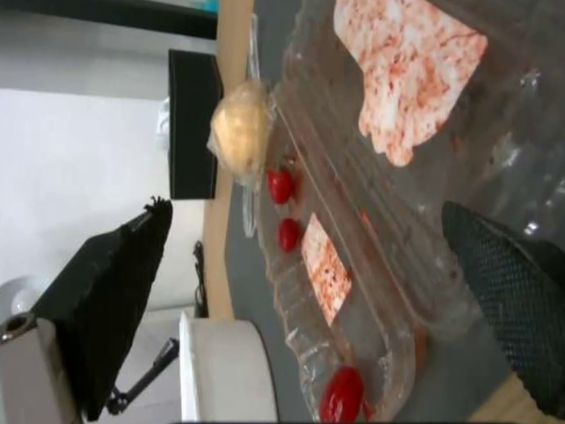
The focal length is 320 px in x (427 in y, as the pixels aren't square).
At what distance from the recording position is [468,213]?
0.109 metres

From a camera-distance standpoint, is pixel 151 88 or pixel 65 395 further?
pixel 151 88

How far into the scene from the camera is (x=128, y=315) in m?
0.093

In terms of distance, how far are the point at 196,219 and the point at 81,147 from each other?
11.85 inches

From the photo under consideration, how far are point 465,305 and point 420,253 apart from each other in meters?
0.030

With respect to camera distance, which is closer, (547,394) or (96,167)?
(547,394)

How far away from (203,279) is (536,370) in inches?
33.89

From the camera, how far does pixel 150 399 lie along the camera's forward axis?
1.197 metres

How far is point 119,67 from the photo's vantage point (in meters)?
0.747

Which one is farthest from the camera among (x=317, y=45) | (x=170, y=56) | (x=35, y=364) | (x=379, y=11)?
(x=170, y=56)

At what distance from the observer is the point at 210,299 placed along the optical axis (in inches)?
31.63

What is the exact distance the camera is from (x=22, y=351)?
0.065m

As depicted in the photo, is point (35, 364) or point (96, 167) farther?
point (96, 167)

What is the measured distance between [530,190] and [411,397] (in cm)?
10.3

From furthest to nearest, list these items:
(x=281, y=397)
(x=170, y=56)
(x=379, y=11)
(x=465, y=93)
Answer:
(x=170, y=56) > (x=281, y=397) > (x=379, y=11) > (x=465, y=93)

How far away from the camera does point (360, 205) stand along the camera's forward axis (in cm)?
21.2

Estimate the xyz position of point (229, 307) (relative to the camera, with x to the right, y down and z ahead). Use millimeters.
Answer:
(-97, 130, 592)

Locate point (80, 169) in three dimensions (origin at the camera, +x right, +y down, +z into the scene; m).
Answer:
(-0.452, -0.071, 0.719)

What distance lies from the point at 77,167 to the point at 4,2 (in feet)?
0.879

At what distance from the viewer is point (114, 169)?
2.439ft

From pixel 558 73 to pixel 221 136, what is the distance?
0.296 m

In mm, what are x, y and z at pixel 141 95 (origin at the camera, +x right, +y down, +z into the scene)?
(-308, -192, 703)

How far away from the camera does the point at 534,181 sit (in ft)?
0.392
